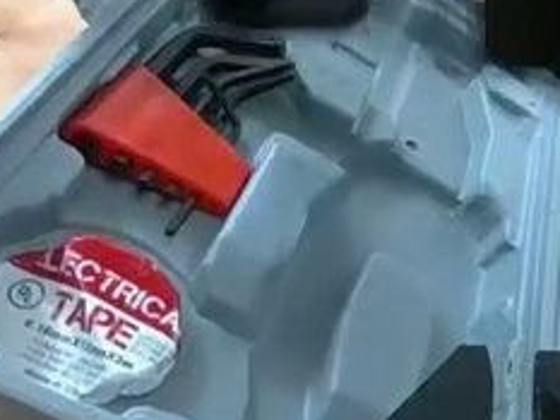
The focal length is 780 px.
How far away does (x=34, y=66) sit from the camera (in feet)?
0.67

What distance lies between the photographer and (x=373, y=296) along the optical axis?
185 mm

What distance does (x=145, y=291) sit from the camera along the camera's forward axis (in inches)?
6.41

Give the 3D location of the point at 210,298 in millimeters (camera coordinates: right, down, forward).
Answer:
(-14, 19, 172)

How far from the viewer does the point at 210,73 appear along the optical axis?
8.19 inches

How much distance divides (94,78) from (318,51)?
73 mm

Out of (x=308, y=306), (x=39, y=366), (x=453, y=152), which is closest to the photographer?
(x=39, y=366)

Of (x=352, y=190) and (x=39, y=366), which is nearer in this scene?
(x=39, y=366)

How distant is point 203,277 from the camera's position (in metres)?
0.17

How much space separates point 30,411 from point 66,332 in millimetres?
21

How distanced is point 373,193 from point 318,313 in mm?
47

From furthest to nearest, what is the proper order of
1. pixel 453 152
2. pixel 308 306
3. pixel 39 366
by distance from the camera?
pixel 453 152
pixel 308 306
pixel 39 366

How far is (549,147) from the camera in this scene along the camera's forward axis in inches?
9.43

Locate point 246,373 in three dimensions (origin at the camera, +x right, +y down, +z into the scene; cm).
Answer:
(-0.7, 3.5, 16.8)

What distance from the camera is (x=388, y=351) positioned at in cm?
17.5

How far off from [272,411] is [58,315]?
46mm

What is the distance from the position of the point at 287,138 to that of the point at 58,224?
61 millimetres

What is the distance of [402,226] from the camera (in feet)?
0.70

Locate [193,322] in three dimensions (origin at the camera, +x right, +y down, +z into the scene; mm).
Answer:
(-17, 24, 170)

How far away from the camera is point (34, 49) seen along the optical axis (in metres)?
0.21

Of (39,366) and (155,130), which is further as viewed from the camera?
(155,130)

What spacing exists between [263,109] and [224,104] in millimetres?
14

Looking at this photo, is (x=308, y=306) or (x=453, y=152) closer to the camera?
(x=308, y=306)
